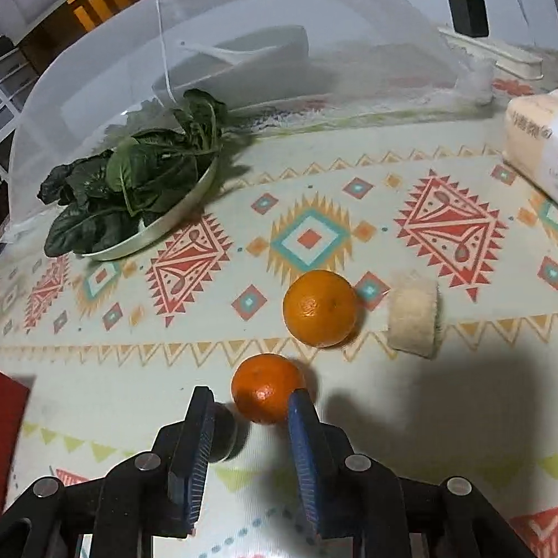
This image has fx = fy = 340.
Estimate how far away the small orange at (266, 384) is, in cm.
14.8
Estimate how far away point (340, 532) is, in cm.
6.6
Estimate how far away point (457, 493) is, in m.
0.06
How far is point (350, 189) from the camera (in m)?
0.22
